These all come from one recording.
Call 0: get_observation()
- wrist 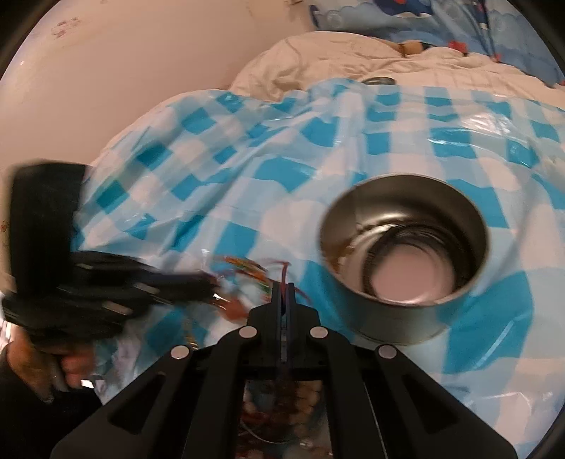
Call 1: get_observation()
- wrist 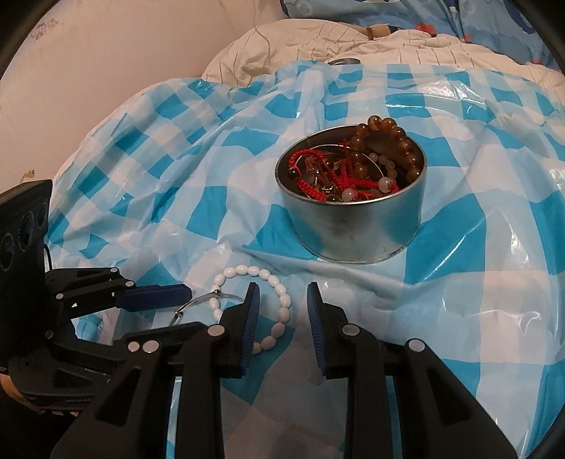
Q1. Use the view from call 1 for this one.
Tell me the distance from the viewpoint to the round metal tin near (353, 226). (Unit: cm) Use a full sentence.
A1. In camera coordinates, the round metal tin near (353, 226) has a depth of 10.6 cm.

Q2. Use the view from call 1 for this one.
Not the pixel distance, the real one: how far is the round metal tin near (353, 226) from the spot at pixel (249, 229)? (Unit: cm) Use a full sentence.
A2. Measured point to point, the round metal tin near (353, 226) and the spot at pixel (249, 229) are 9.3 cm apart.

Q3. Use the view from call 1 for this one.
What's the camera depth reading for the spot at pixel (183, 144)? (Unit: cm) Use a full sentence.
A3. The distance between the lens and the spot at pixel (183, 144) is 37.3 cm.

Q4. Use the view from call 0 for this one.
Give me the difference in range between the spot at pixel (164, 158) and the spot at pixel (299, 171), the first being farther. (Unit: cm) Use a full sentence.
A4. The depth gap between the spot at pixel (299, 171) and the farther spot at pixel (164, 158) is 9.3 cm.

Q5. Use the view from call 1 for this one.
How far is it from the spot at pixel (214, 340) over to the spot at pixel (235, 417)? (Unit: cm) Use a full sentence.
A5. The vector from the spot at pixel (214, 340) to the spot at pixel (235, 417) has a length of 6.5 cm.

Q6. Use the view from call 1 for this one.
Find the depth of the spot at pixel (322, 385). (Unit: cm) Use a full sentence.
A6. The range from the camera to the spot at pixel (322, 385) is 9.2 cm.

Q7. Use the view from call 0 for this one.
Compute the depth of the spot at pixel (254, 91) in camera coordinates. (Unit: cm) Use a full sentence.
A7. The camera sees the spot at pixel (254, 91) at a depth of 55.6 cm.

